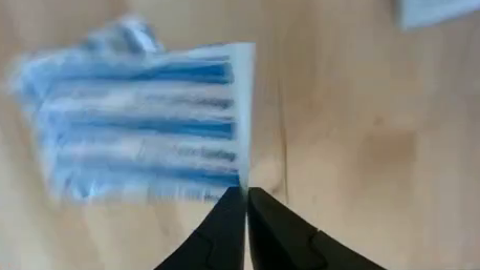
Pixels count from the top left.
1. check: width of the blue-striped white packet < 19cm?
Yes.
